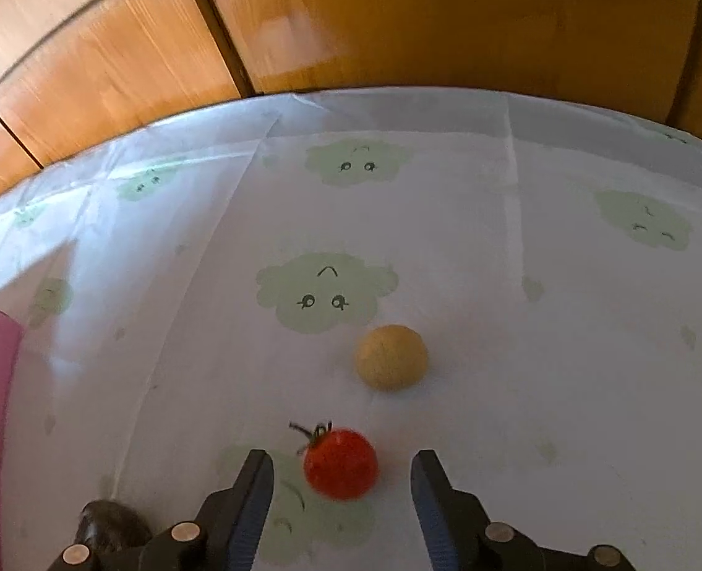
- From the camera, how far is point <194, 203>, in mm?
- 230 millimetres
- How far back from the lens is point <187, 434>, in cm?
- 14.6 centimetres
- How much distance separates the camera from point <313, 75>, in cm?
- 29.1 centimetres
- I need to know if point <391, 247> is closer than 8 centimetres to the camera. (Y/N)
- N
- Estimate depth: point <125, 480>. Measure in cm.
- 13.7 centimetres
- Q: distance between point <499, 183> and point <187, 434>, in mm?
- 201 millimetres
